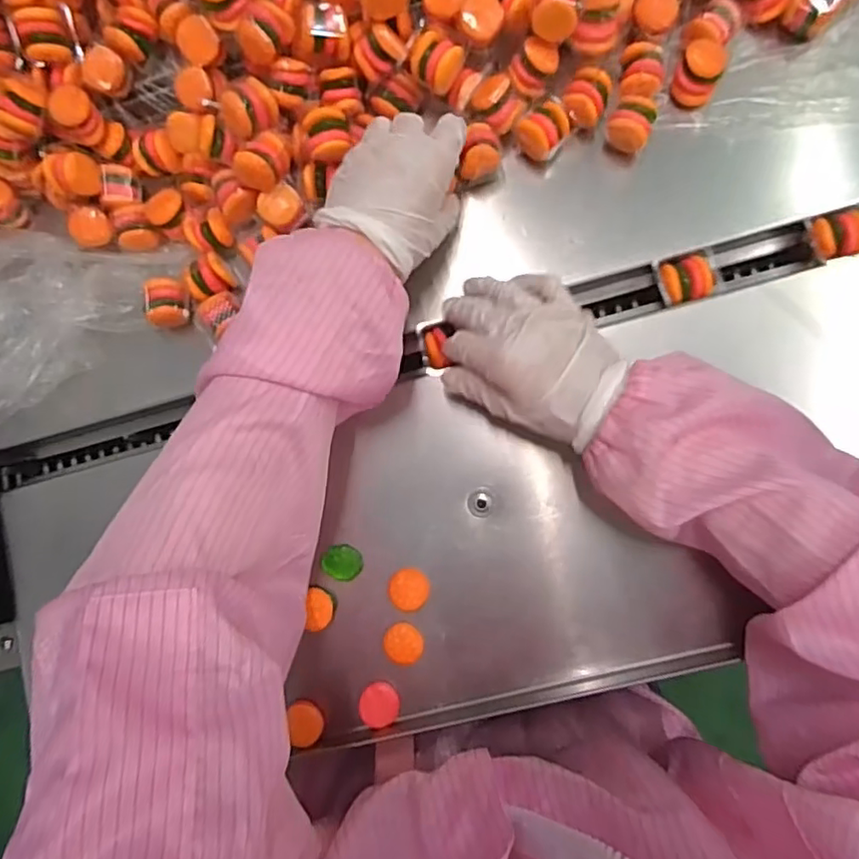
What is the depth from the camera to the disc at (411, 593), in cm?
42.3
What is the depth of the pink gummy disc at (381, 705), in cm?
41.6
